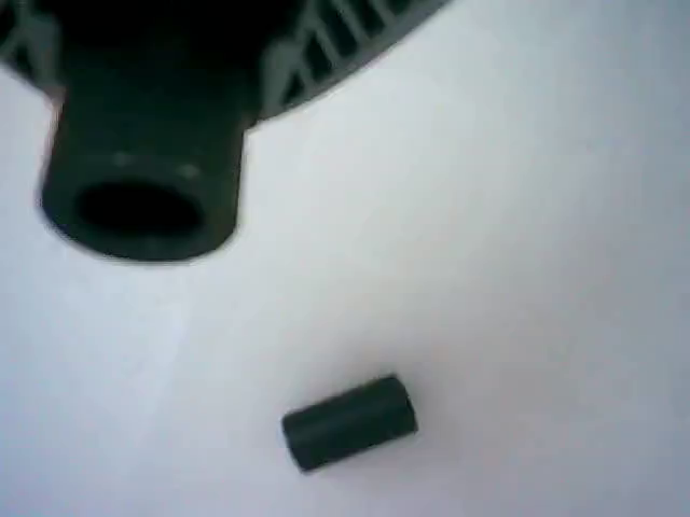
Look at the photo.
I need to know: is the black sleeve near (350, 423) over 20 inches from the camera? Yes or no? No
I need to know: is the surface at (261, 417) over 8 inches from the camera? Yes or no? Yes
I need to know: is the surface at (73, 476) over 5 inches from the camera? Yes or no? Yes
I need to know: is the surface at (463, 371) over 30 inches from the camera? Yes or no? No
